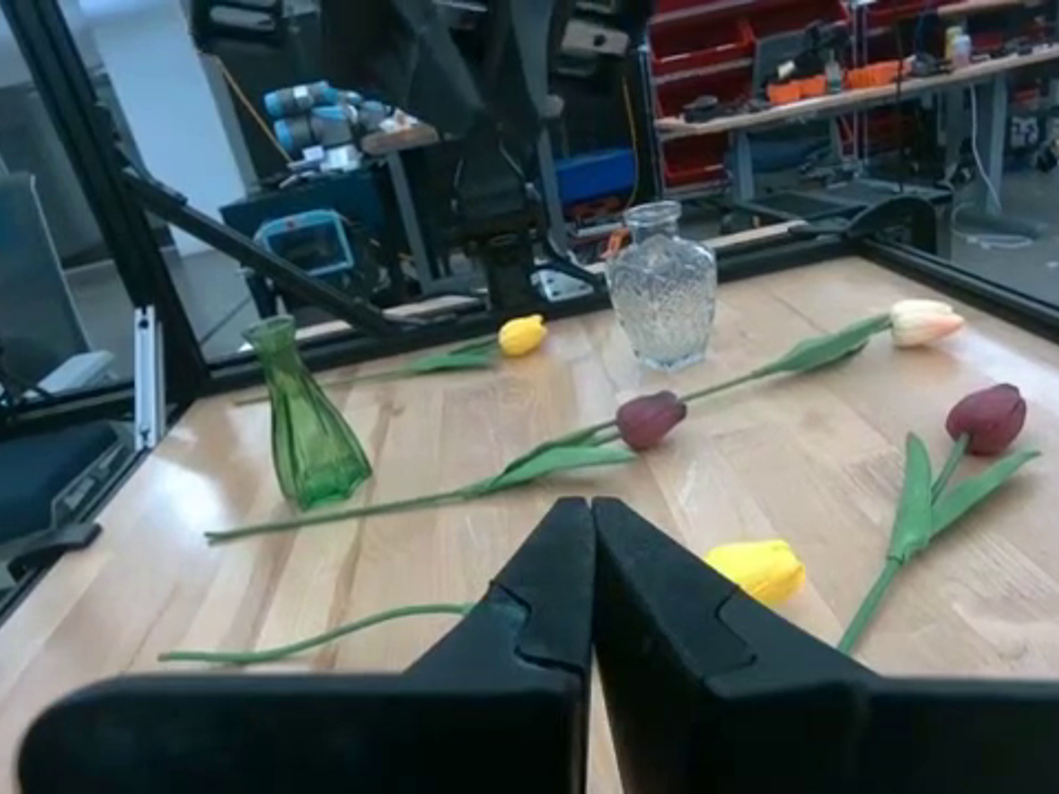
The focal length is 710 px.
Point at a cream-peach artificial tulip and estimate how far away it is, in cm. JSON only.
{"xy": [927, 320], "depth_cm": 51.6}
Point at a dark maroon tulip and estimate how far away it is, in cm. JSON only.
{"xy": [991, 411], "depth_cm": 38.7}
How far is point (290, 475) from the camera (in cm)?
49.8
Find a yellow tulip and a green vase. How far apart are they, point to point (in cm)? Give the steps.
Yellow tulip: pixel (760, 563), depth ≈ 30.6 cm
Green vase: pixel (318, 459), depth ≈ 49.8 cm
Difference across the image ≈ 24.7 cm
Depth difference = 49.8 - 30.6 = 19.2 cm
Straight-line distance = √(difference across the image² + depth difference²) = √(24.7² + 19.2²) = 31.3 cm
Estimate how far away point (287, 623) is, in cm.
38.8
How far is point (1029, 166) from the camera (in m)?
4.157
